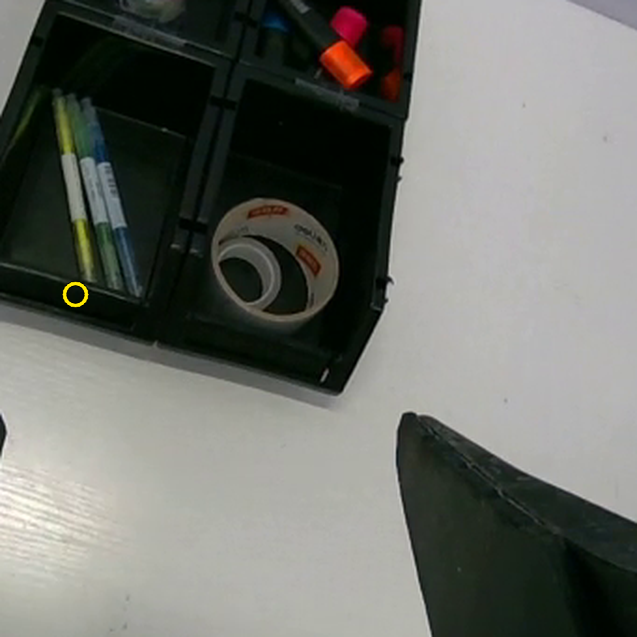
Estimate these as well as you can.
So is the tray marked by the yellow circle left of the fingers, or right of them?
left
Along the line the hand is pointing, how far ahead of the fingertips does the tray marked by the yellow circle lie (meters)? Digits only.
0.210
